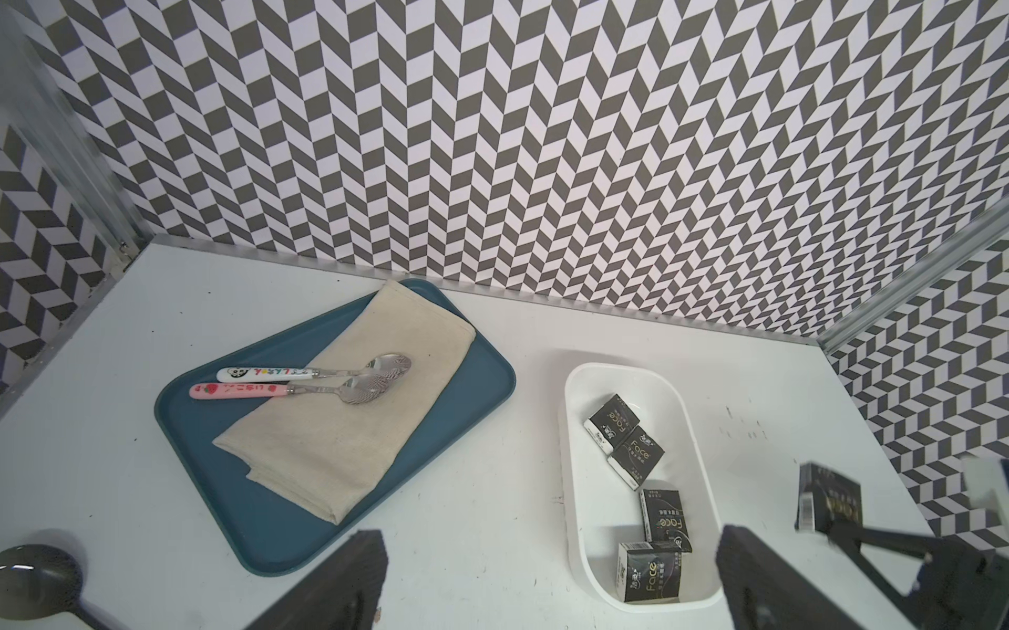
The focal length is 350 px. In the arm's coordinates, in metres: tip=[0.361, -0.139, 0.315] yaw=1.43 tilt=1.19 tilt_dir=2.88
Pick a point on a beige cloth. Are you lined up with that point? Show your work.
Beige cloth: pixel (317, 447)
Going straight down, the gripper lands at: (424, 609)
Offset right in the image ~ -0.130 m
Offset up in the image ~ 0.121 m
Image right, in the arm's axes = (cos(yaw), sin(yaw)) = (cos(1.43), sin(1.43)) = (0.140, 0.990)
Image up, in the arm's axes = (-sin(yaw), cos(yaw)) = (-0.990, 0.140)
Move = offset right * image right + offset up * image up = -0.130 * (0.140, 0.990) + 0.121 * (-0.990, 0.140) = (-0.138, -0.112) m
New position = tip + move = (0.361, -0.139) + (-0.138, -0.112) = (0.223, -0.251) m
Distance to move = sqrt((-0.138)**2 + (-0.112)**2) = 0.178 m
Lined up (within 0.02 m)? 0.178 >= 0.02, so no
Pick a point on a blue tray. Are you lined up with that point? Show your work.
Blue tray: pixel (275, 534)
Going straight down, the gripper lands at: (424, 609)
Offset right in the image ~ -0.143 m
Offset up in the image ~ 0.048 m
Image right, in the arm's axes = (cos(yaw), sin(yaw)) = (cos(1.43), sin(1.43)) = (0.140, 0.990)
Image up, in the arm's axes = (-sin(yaw), cos(yaw)) = (-0.990, 0.140)
Move = offset right * image right + offset up * image up = -0.143 * (0.140, 0.990) + 0.048 * (-0.990, 0.140) = (-0.068, -0.135) m
New position = tip + move = (0.361, -0.139) + (-0.068, -0.135) = (0.293, -0.274) m
Distance to move = sqrt((-0.068)**2 + (-0.135)**2) = 0.151 m
Lined up (within 0.02 m)? 0.151 >= 0.02, so no
